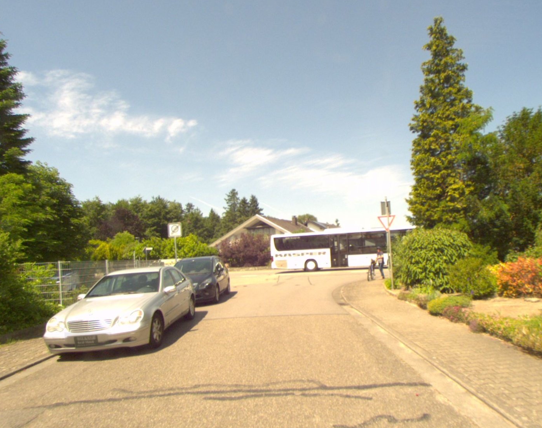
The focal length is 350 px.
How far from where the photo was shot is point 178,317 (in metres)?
7.61

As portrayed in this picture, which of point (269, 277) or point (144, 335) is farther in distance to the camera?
point (269, 277)

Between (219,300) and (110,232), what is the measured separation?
59921mm

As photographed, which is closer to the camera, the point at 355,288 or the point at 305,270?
the point at 355,288

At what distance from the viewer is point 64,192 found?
92.3 feet

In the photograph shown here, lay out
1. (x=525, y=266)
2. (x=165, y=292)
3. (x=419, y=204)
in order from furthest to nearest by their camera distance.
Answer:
(x=419, y=204) > (x=525, y=266) > (x=165, y=292)

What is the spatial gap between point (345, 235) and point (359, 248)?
1.43 meters

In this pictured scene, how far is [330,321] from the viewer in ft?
27.1

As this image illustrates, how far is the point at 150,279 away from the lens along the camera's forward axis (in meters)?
7.43

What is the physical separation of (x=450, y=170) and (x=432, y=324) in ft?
37.9

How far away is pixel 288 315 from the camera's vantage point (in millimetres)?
9370

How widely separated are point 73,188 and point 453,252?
28855mm

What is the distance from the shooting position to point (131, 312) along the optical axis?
6070mm

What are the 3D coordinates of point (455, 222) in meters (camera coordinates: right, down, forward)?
(8.52, 0.42, 15.80)

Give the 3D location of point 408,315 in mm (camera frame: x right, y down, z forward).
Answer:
(3400, 2487, 8227)

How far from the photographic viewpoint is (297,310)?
9.95 metres

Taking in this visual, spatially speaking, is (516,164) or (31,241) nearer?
(516,164)

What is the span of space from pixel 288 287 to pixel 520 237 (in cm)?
1048

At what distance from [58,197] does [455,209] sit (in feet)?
89.8

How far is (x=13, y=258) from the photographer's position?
24.9 ft

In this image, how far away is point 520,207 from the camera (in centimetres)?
1401

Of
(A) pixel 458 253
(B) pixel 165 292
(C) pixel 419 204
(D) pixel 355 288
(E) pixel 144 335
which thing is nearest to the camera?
(E) pixel 144 335

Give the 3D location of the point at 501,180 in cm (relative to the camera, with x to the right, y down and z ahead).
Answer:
(998, -140, 1496)
